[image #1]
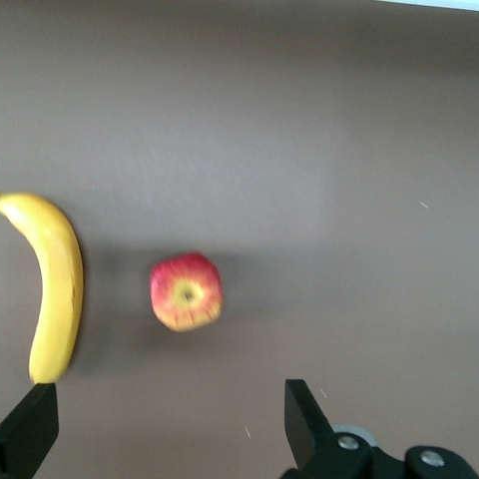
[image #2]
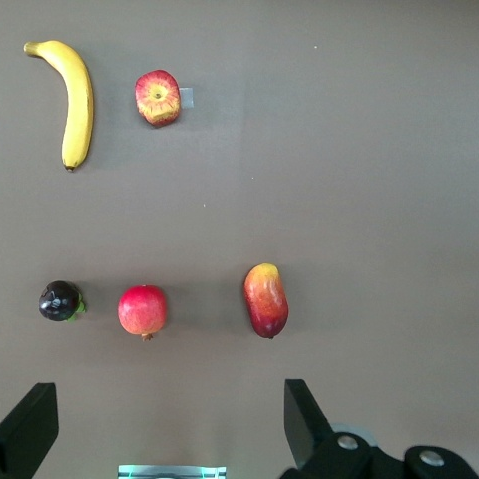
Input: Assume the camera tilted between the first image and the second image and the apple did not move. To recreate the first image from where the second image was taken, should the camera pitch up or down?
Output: Up
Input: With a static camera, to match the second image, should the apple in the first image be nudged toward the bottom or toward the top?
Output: Toward the top
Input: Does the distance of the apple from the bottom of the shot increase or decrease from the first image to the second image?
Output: Increase
